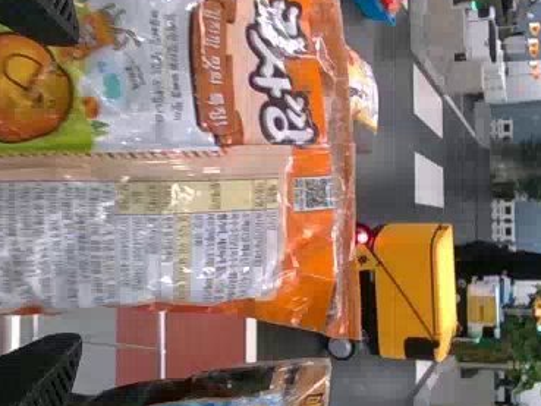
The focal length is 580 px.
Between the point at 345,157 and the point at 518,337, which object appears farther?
the point at 518,337

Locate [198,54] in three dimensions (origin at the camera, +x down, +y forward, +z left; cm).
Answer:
(-5.3, 20.8, 2.5)

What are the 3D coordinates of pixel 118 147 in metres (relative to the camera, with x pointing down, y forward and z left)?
(-0.019, 0.200, 0.052)

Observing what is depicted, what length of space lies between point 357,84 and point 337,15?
109.1 cm

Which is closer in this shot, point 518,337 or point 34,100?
point 34,100

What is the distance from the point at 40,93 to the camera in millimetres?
194

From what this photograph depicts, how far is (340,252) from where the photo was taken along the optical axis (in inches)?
9.25

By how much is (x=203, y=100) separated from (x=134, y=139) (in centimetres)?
2.8

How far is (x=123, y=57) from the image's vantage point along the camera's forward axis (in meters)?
0.201

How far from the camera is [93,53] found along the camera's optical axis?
19.8 centimetres

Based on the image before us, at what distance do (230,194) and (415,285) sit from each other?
3021mm

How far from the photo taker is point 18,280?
0.205 m

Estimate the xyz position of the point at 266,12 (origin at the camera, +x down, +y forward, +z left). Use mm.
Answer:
(-74, 221, 2)

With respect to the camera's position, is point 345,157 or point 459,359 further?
point 459,359

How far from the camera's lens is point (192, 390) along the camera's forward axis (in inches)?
9.01

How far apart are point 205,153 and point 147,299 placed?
0.059m

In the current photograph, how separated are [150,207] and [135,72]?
4.7cm

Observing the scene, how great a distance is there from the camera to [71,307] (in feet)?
0.712

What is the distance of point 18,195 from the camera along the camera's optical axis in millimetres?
196

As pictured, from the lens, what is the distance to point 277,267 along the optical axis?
22.5cm

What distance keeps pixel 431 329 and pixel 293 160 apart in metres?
3.060
